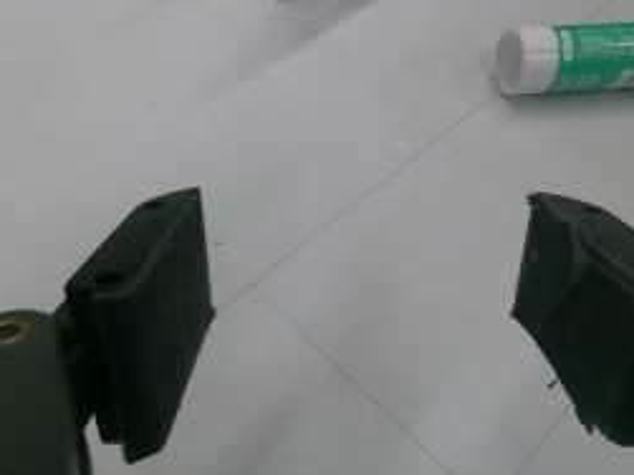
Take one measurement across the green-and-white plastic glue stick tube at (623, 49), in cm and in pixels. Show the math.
Physical size ≈ 2.3 cm
Endpoints: (622, 24), (625, 87)
Size in pixels = sqrt((625 - 622)^2 + (87 - 24)^2) = 63 px
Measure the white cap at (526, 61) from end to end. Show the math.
Physical size ≈ 2.3 cm
Endpoints: (526, 26), (526, 92)
Size in pixels = 92 - 26 = 66 px
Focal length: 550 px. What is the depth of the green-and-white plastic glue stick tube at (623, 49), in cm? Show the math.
Distance from the camera = focal length * physical size / size in pixels = 550 * 2.3 / 63 = 20.1 cm
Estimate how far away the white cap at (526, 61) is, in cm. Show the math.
Distance from the camera = focal length * physical size / size in pixels = 550 * 2.3 / 66 = 19.2 cm
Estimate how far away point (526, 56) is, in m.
0.20
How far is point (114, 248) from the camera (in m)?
0.09
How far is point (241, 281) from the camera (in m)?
0.17
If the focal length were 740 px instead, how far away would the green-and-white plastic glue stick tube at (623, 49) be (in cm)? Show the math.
Distance from the camera = focal length * physical size / size in pixels = 740 * 2.3 / 63 = 27.0 cm
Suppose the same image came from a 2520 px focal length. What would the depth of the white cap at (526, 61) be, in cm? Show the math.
Distance from the camera = focal length * physical size / size in pixels = 2520 * 2.3 / 66 = 87.8 cm
